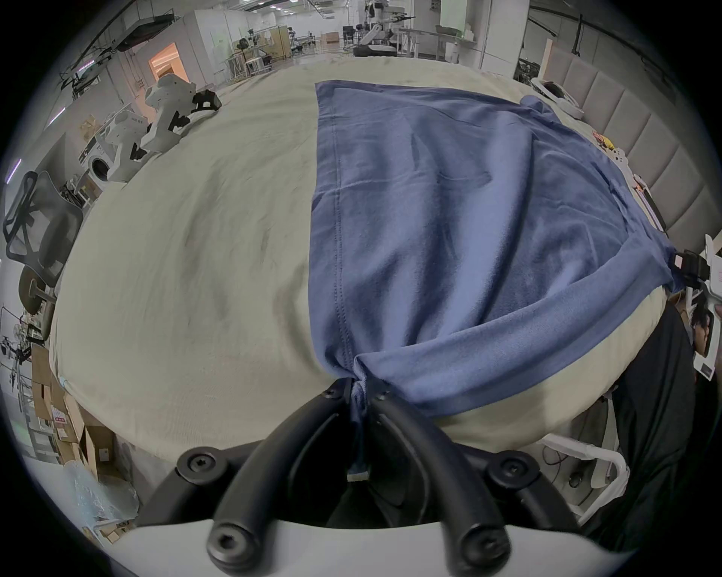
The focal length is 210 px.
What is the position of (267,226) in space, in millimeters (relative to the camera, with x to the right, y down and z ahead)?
(-78, -52, 163)

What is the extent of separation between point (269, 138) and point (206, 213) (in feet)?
0.432

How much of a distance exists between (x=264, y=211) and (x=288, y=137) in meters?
0.123

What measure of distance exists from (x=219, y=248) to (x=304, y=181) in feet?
0.319

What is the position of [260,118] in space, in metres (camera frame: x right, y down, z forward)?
(-0.164, -0.279, 0.250)

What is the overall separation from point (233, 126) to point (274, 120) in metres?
0.094

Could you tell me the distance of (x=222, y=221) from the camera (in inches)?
6.51

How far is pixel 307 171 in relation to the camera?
178 millimetres

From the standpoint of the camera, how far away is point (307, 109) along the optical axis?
0.243 meters

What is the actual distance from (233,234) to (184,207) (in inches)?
4.08

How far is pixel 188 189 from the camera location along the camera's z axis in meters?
0.191

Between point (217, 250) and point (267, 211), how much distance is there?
56mm

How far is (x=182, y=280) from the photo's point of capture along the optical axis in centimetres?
15.1

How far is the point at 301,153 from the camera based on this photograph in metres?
0.190

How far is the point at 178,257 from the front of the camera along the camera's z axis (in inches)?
6.10

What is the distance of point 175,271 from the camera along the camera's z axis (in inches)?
5.95

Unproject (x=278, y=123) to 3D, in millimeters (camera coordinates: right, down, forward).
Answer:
(-119, -240, 232)

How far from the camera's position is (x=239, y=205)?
16.9 centimetres
